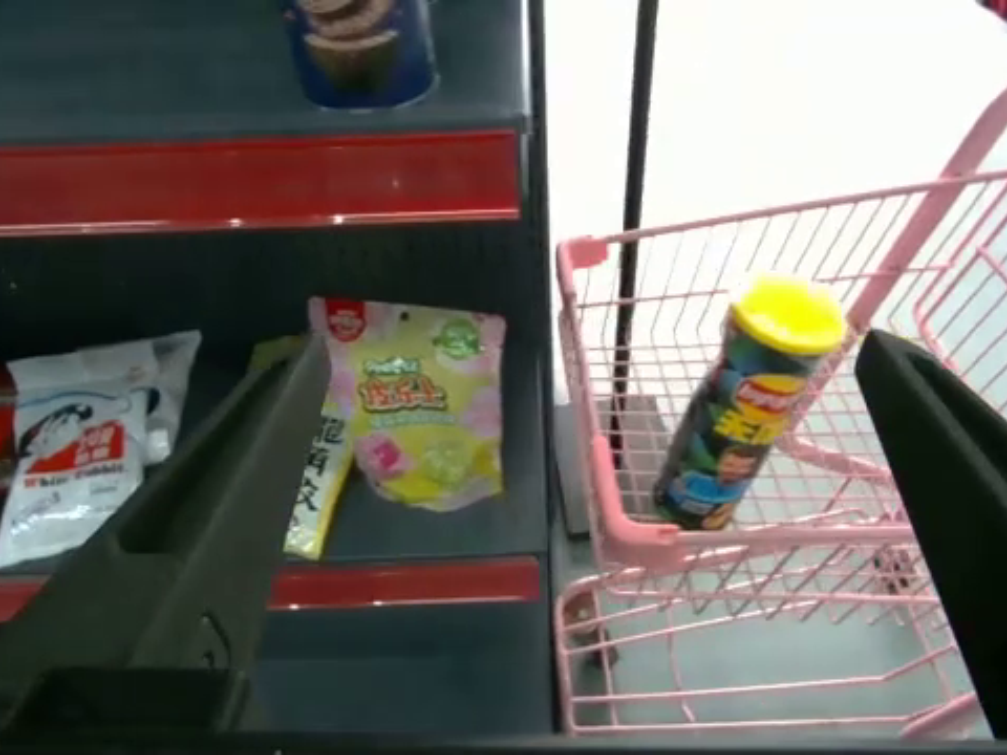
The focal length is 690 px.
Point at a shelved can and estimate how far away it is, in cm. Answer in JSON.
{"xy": [783, 328], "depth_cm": 38.7}
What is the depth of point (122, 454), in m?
0.666
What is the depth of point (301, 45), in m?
0.306
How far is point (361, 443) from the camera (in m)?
0.620
